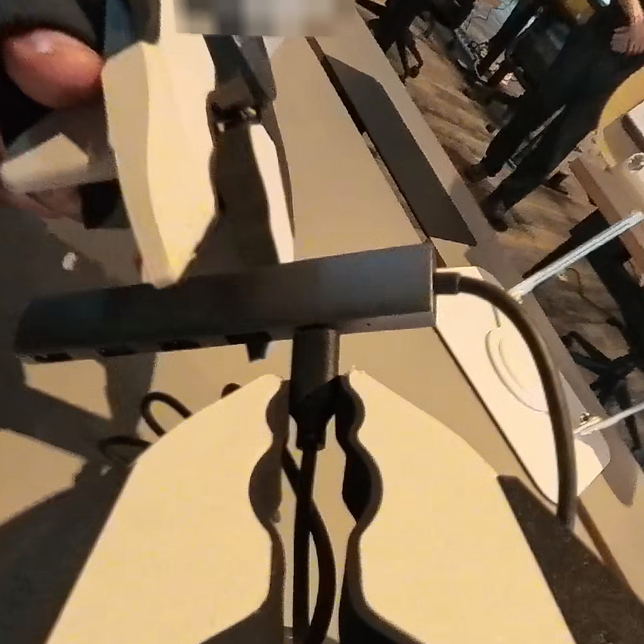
the black USB plug near (315, 362) z-depth - 0.135 m
depth at the hub near (225, 303) - 0.150 m
farther target (the spot at (14, 196), the spot at (371, 271)) - The spot at (14, 196)
